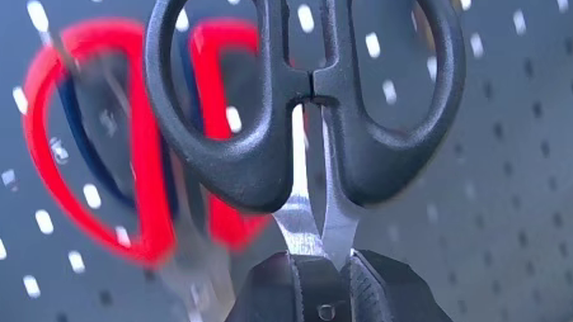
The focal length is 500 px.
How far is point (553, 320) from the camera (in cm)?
31.9
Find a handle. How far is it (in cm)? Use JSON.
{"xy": [379, 159], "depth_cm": 8.7}
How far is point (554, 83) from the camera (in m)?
0.246
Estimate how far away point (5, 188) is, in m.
0.196
